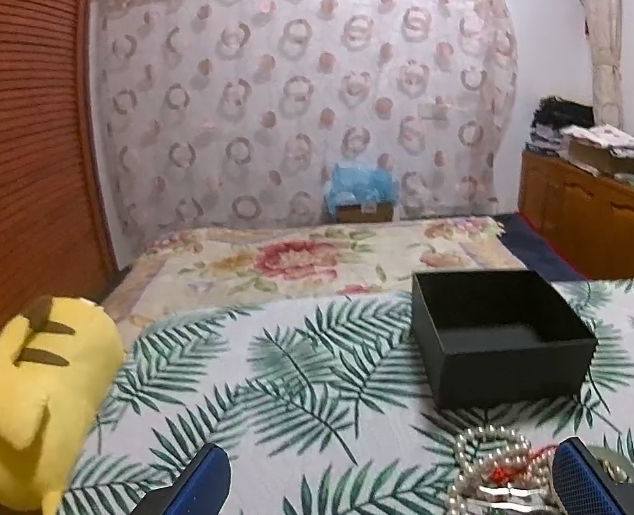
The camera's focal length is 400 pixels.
> i need the depth for the point at (91,447)
A: 26 cm
B: 51 cm
C: 14 cm
D: 7 cm
A
> Camera distance of the point at (460,192)?
A: 216 cm
B: 341 cm
C: 538 cm
D: 848 cm
A
> Which object has the greater depth, the point at (244,465) or the point at (497,205)?
A: the point at (244,465)
B: the point at (497,205)
B
